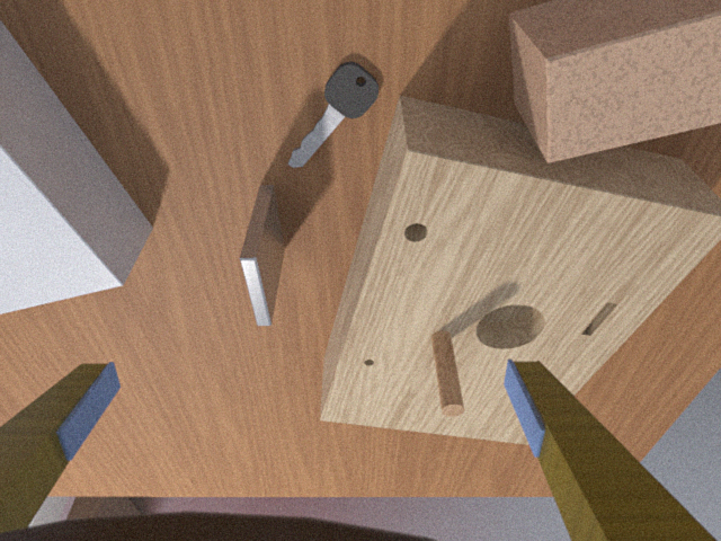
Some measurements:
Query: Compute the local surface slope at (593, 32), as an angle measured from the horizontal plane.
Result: About 90°.
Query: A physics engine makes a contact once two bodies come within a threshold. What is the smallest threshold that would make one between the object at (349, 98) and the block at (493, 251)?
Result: About 0.9 centimetres.
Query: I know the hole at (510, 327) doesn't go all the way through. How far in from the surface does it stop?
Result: About 1.7 centimetres.
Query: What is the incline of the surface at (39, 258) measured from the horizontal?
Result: About 0°.
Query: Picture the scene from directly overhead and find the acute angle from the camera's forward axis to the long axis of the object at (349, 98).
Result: About 40°.
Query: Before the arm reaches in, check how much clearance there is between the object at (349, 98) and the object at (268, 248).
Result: About 1.4 centimetres.
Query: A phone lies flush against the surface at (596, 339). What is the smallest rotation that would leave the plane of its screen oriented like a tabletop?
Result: About 1°.
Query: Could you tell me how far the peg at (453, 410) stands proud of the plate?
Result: About 3.8 centimetres.
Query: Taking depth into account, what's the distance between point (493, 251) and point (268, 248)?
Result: About 9.2 centimetres.
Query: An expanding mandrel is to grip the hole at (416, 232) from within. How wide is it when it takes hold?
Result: About 0.9 centimetres.
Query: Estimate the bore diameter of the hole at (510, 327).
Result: About 3.1 centimetres.
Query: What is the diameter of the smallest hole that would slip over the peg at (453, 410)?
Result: About 0.9 centimetres.
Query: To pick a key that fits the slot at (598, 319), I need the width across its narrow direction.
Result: About 0.5 centimetres.
